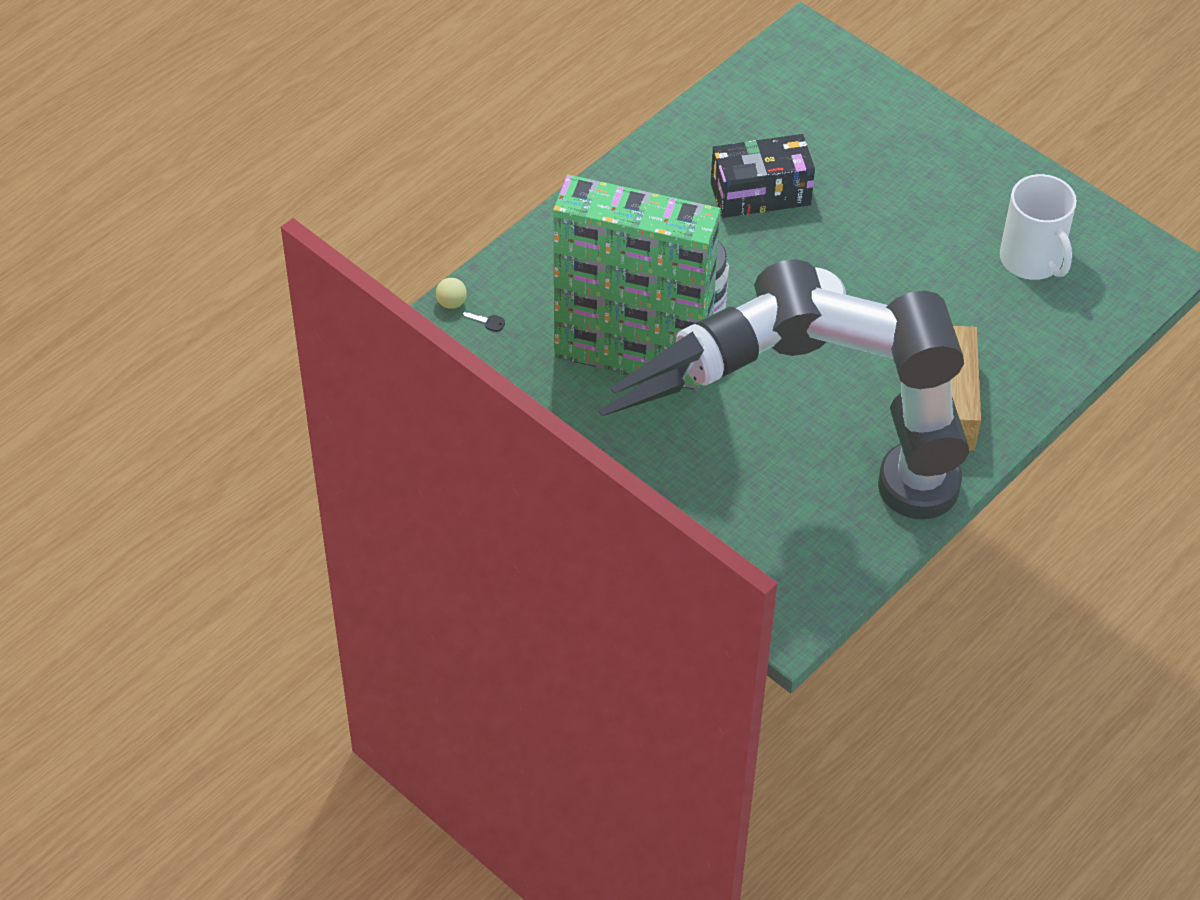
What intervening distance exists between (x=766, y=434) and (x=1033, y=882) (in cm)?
104.9

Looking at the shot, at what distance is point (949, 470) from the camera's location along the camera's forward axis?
3032 millimetres

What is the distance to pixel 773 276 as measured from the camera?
2939mm

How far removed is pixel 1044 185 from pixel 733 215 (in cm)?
41.0

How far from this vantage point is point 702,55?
4889 millimetres

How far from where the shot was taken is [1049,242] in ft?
10.729

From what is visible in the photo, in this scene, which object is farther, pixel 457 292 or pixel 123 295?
pixel 123 295

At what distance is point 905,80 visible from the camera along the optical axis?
354.4cm

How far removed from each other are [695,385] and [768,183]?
323 millimetres

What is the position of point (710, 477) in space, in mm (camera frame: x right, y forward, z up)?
(136, 3131, -34)

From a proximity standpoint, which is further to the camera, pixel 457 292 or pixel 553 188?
pixel 553 188

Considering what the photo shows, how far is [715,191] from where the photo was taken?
11.145 feet

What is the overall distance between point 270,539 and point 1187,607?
4.947 ft

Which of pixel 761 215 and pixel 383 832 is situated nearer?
pixel 761 215

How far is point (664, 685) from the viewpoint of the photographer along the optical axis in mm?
2998

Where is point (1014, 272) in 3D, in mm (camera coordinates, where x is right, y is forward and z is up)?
(543, 3330, 233)

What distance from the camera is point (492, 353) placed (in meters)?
3.245
